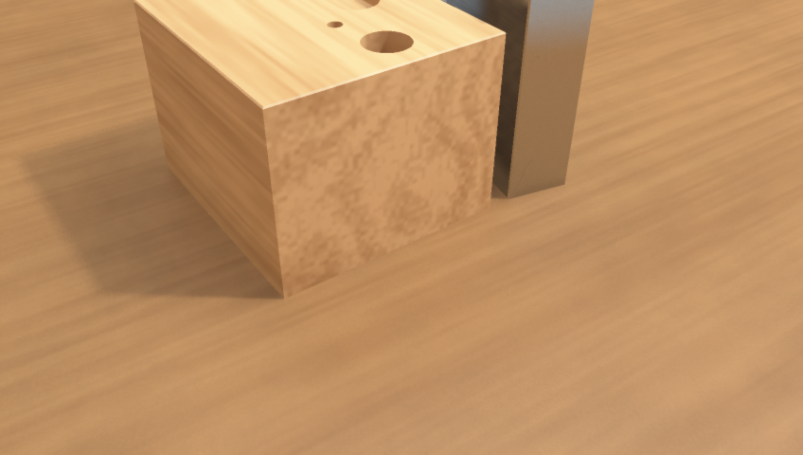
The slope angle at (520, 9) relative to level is 90°.
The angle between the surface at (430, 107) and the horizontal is 90°.
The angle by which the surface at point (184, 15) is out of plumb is 90°.
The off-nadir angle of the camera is 53°.
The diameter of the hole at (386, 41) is 0.6 in.
